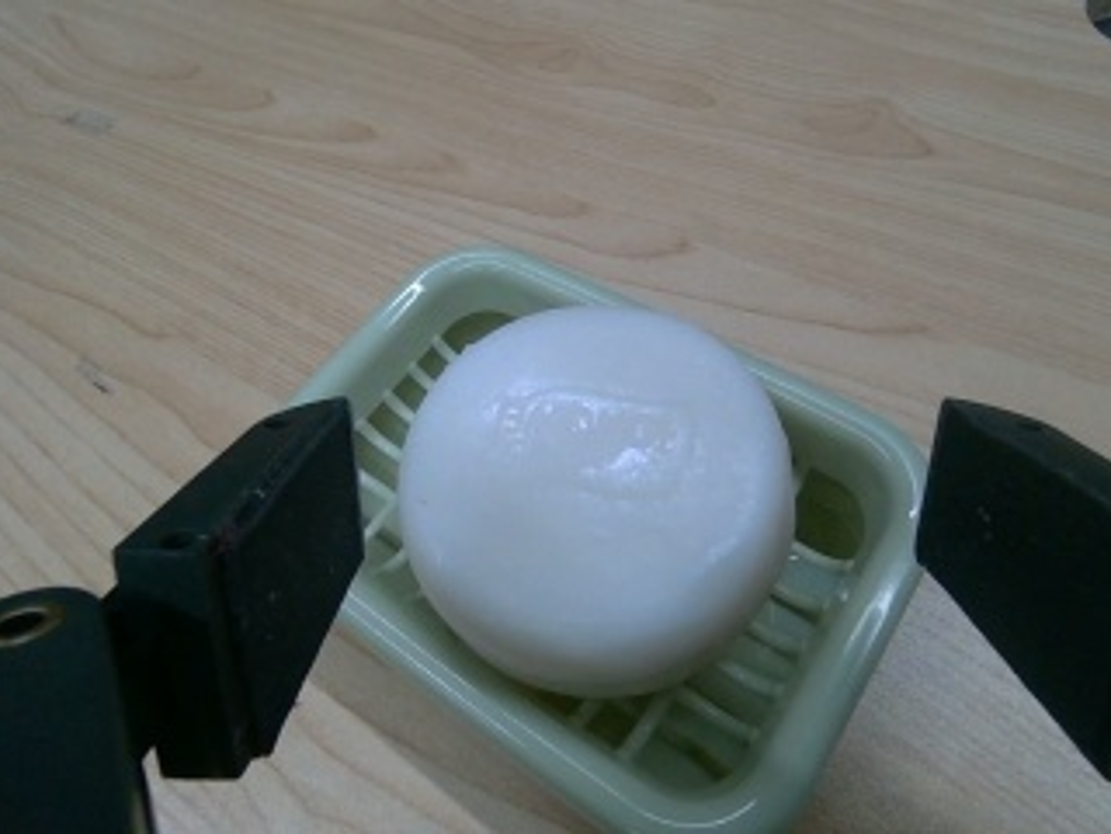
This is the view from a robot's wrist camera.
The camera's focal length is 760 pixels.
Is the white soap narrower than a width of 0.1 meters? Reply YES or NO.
YES
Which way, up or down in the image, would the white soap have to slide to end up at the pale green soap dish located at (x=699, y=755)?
down
